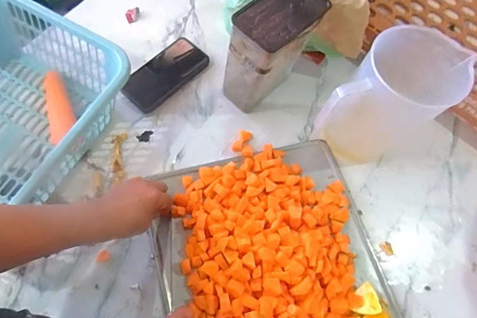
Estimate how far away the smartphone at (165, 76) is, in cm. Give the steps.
Edges: (131, 102), (198, 48)
True span parallel to the image plane ≈ 16.1 cm
Apparent span = √((198 − 131)² + (102 − 48)²) = 86 px
Focal length ≈ 360 px
Depth = focal length × true span / apparent span = 360 × 16.1 / 86 = 67.4 cm
